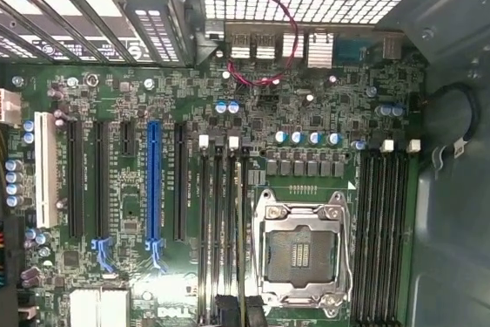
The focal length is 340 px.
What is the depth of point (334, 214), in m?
0.268
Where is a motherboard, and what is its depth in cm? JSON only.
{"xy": [162, 181], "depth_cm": 26.9}
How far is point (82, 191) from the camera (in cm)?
26.9
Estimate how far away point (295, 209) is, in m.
0.267
